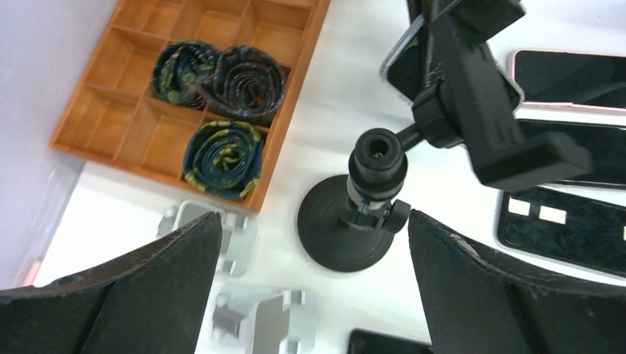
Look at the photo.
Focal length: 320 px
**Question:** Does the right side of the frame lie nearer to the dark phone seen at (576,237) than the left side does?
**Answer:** yes

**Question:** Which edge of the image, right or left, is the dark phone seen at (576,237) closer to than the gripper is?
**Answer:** right

